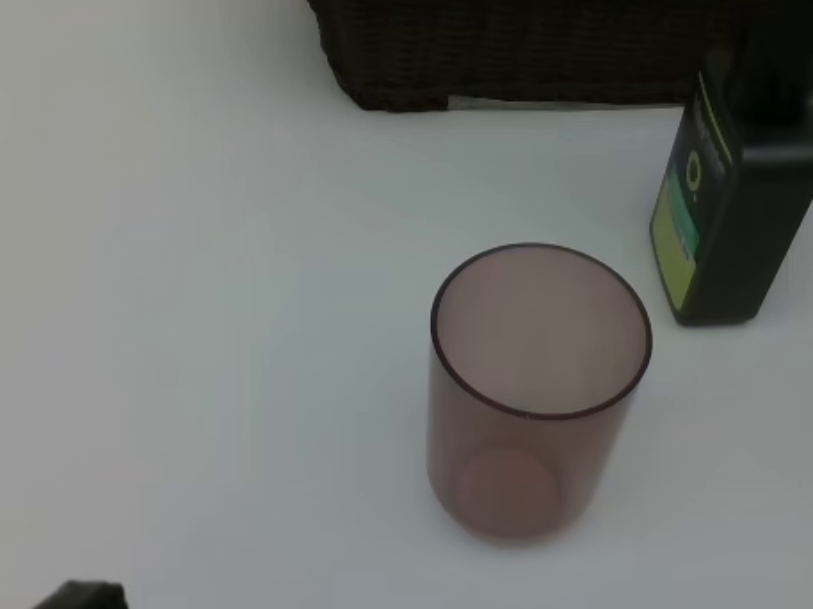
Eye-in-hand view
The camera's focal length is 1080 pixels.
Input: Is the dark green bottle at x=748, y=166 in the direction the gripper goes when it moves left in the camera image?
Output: No
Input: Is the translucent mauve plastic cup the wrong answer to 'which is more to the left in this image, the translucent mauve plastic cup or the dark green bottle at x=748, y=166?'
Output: No
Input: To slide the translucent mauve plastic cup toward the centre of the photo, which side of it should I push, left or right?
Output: Right
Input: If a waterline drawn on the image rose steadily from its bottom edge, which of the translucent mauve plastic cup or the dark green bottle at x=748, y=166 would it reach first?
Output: The translucent mauve plastic cup
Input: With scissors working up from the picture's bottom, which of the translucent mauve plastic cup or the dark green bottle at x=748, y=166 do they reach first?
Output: The translucent mauve plastic cup
